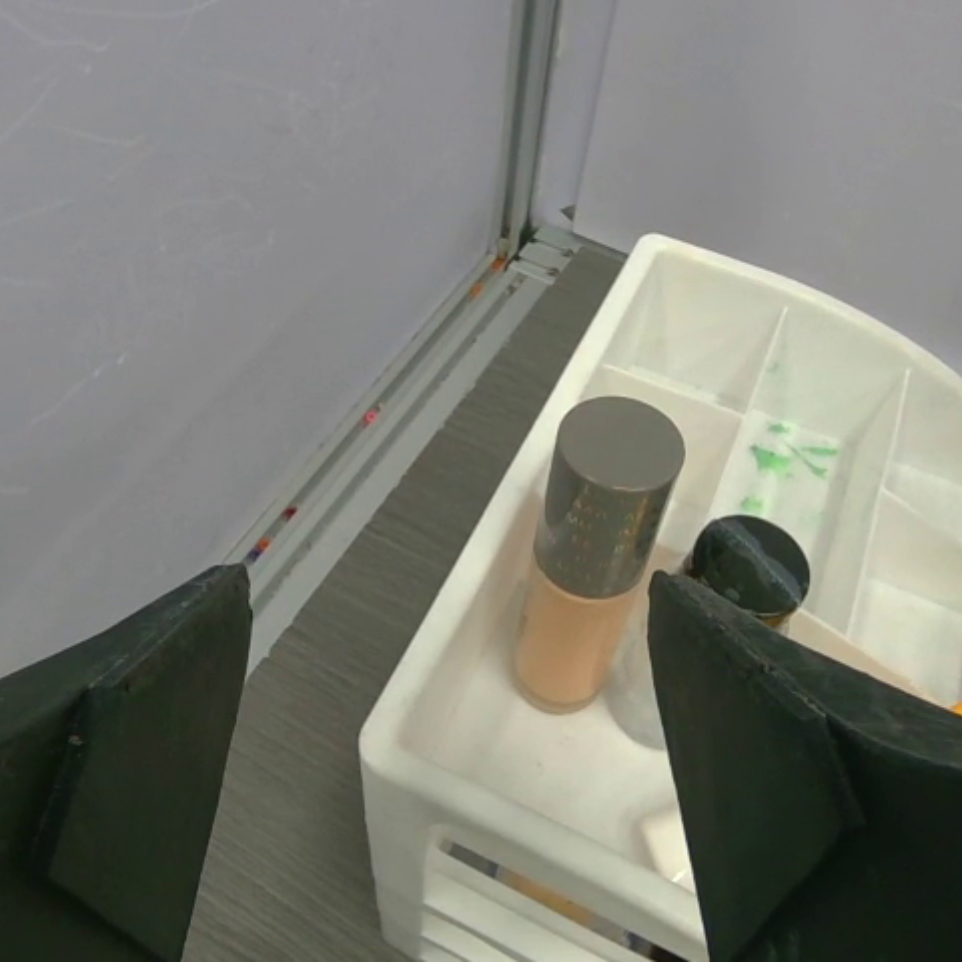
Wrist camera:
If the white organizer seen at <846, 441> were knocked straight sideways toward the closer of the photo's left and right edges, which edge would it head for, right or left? right
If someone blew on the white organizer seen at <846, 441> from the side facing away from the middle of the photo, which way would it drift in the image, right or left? left
